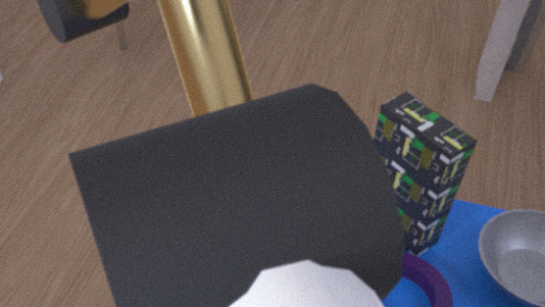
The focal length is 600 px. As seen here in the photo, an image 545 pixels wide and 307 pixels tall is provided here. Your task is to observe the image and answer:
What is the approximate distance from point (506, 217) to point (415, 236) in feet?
0.374

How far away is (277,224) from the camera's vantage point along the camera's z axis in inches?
8.45

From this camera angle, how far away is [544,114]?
1958 millimetres

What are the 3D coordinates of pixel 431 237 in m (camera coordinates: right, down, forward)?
(0.185, 0.099, 0.717)

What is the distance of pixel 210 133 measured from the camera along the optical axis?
23.1cm

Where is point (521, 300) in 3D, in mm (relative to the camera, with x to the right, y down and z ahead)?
(261, 155, 651)

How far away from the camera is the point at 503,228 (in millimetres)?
734

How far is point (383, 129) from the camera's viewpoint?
0.670m

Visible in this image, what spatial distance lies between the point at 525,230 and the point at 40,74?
5.782 ft

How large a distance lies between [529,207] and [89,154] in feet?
5.408

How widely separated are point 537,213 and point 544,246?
0.134ft

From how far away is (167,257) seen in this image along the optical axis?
7.92 inches

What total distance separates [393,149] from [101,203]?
0.505 metres

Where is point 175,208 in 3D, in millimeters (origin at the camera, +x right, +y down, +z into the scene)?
(-34, 19, 208)

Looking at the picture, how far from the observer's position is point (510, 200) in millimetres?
1699

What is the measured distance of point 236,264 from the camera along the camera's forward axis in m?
0.210

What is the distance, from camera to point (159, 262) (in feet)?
0.657
